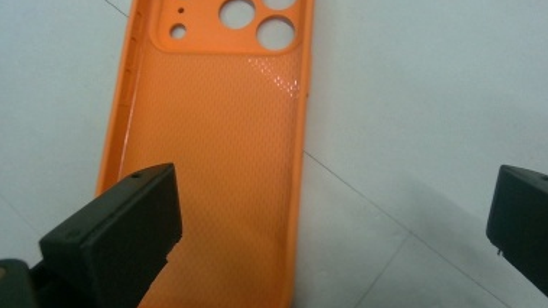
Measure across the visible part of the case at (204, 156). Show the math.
Real size ≈ 7.9 cm
Edge pixels: (105, 149), (301, 164)
Size in the image = √((301 - 105)² + (164 - 149)²) = 197 px
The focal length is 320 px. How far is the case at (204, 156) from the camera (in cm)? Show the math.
Depth = focal length · real size / size in the image = 320 · 7.9 / 197 = 12.8 cm
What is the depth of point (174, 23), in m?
0.141
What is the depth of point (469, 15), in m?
0.134
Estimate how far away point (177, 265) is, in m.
0.118
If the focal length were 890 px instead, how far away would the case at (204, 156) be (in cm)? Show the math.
Depth = focal length · real size / size in the image = 890 · 7.9 / 197 = 35.7 cm
